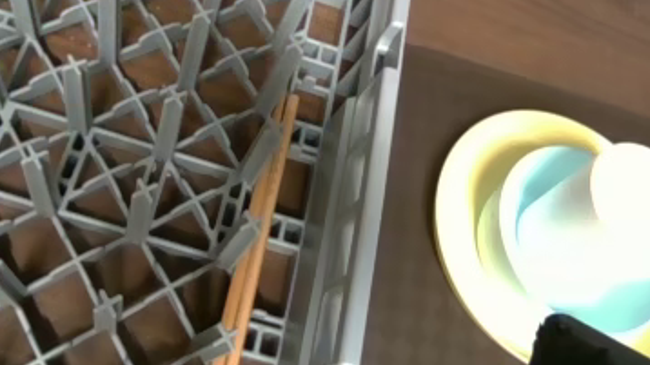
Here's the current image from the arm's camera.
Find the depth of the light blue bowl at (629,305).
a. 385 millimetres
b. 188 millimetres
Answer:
a.
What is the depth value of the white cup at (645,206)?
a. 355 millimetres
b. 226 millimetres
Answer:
a.
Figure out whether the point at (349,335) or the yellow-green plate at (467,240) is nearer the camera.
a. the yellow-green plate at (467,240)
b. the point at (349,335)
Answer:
b.
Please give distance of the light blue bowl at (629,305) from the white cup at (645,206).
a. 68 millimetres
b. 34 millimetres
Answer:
a.
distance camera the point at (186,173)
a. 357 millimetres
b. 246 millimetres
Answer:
a.
